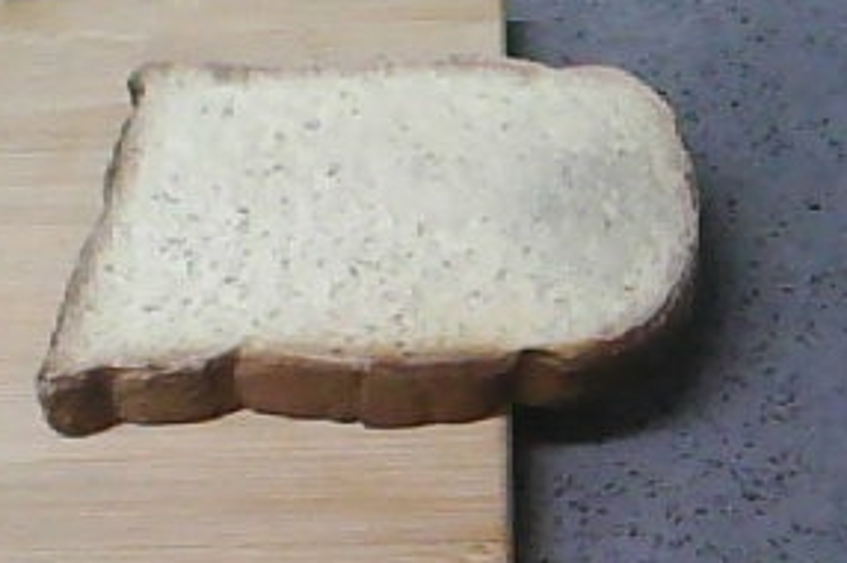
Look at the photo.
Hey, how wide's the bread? I'd put it at 0.135 m.
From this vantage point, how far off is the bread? Close to 0.320 m.
